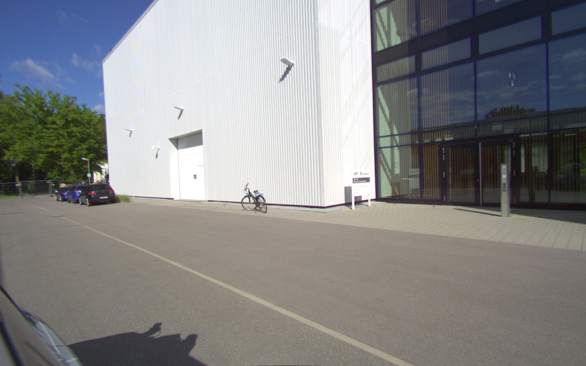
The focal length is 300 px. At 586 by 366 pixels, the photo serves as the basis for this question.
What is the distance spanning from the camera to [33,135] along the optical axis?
159 ft

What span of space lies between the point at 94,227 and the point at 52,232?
53.0 inches

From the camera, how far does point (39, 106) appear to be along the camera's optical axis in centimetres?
4271

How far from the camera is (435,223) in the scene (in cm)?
815

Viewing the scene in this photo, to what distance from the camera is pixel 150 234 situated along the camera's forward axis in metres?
9.04

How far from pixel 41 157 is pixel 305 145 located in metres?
45.3

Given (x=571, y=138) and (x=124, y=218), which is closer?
(x=571, y=138)

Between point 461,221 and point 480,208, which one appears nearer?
point 461,221

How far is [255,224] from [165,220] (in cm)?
435

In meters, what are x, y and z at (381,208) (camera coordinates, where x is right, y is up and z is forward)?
(3.76, -1.02, 12.27)

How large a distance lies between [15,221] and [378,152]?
1698 centimetres

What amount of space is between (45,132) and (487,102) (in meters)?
52.6

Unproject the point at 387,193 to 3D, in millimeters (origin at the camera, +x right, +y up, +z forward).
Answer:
(4928, -571, 15134)

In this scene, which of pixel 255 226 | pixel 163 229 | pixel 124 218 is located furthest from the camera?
pixel 124 218

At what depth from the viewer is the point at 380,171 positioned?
572 inches

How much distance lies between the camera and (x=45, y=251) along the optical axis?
7107 millimetres

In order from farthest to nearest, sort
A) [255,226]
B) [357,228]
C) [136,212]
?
[136,212], [255,226], [357,228]

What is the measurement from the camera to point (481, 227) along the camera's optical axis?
733 centimetres

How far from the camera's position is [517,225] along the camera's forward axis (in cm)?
746

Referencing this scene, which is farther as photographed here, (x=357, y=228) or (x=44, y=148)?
(x=44, y=148)

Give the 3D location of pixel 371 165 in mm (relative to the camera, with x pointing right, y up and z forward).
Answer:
(3894, 734, 14202)

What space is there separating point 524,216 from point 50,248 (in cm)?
1267

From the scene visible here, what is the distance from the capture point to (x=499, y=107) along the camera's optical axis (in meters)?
10.8
